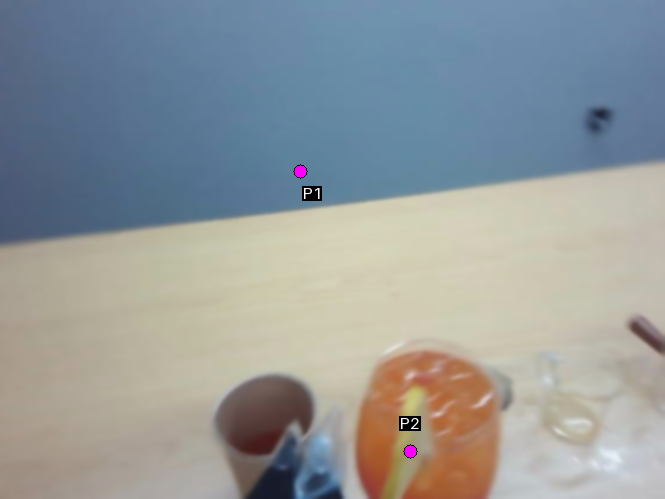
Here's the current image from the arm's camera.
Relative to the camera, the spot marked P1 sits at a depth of 74.5 inches.
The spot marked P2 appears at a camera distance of 9.4 inches.
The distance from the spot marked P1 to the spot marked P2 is 66.9 inches.
